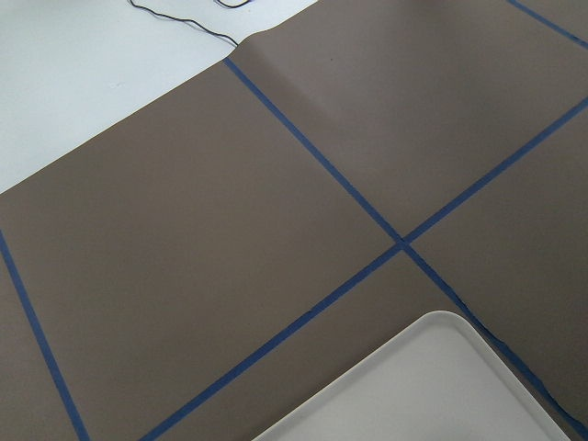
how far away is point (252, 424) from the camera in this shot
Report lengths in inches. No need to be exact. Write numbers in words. Seventeen inches
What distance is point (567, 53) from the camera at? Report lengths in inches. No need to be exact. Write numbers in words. Twenty-three inches
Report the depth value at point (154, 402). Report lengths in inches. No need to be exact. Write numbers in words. Eighteen inches
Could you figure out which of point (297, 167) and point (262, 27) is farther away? Point (262, 27)
